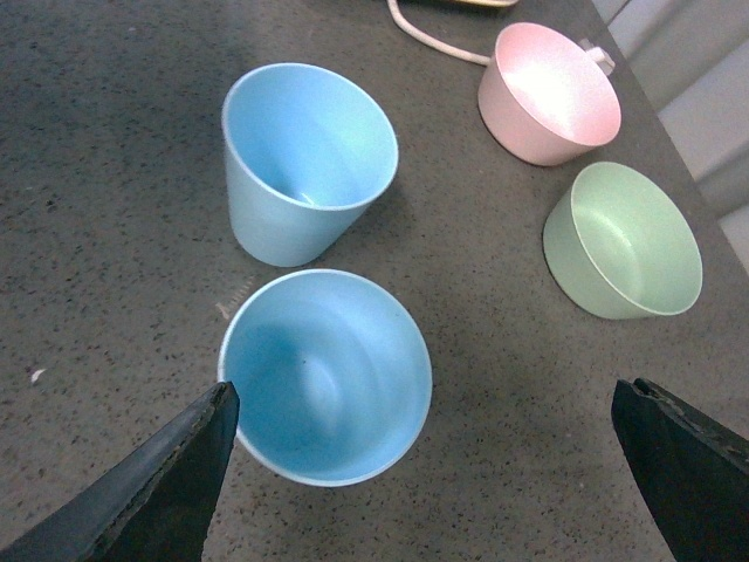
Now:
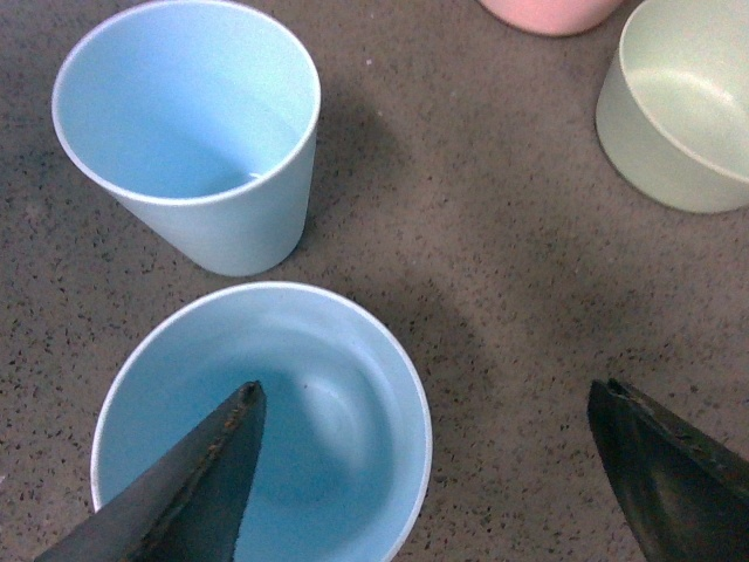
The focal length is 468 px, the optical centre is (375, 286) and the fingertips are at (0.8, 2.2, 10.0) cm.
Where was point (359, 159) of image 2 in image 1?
[376, 206]
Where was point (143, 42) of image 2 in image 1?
[289, 84]
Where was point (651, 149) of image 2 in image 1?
[575, 261]
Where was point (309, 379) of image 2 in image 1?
[308, 357]
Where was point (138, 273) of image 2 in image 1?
[189, 239]
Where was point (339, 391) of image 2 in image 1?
[331, 373]
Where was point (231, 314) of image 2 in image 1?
[308, 288]
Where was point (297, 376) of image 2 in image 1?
[301, 352]
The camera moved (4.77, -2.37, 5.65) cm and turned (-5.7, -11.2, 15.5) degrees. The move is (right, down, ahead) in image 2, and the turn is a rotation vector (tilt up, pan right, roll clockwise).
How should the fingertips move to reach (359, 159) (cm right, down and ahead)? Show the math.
Same point in image 1: (376, 206)
Lens distortion: small
Without the rotation = (376, 206) rotated by (5.7, 11.2, -15.5) degrees = (440, 146)
Shift in x = 440 − 359 = 81 px
Pixels from centre = 440 − 375 = 65 px
Depth = (focal length × move right − pixels from centre × move ahead) / shift = (468 × 4.77 − 65 × 5.65) / 81 = (2232.36 − 367.25) / 81 = 1865.11 / 81 = 23.0 cm
Right of the camera = (x − centre x) × depth / focal length = (359 − 375) × 23.0 / 468 = -0.8 cm
Down from the camera = (y − centre y) × depth / focal length = (159 − 286) × 23.0 / 468 = -6.2 cm
From the fingertips = (right, down, depth) − fingertips = (-0.8, -6.2, 23.0) − (0.8, 2.2, 10.0) = (-1.6, -8.4, 13.0) cm
Between the fingers? no
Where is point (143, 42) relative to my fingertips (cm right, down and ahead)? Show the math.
Same point in image 1: (289, 84)
Lens distortion: small
Without the rotation = (289, 84) rotated by (5.7, 11.2, -15.5) degrees = (321, 52)
Shift in x = 321 − 143 = 178 px
Pixels from centre = 321 − 375 = -54 px
Depth = (focal length × move right − pixels from centre × move ahead) / shift = (468 × 4.77 − (-54) × 5.65) / 178 = (2232.36 − (-305.1)) / 178 = 2537.46 / 178 = 14.3 cm
Right of the camera ≈ -7.2 cm
Down from the camera ≈ -7.6 cm
From the fingertips = (right, down, depth) − fingertips = (-7.2, -7.6, 14.3) − (0.8, 2.2, 10.0) = (-8.0, -9.8, 4.3) cm
Between the fingers? no
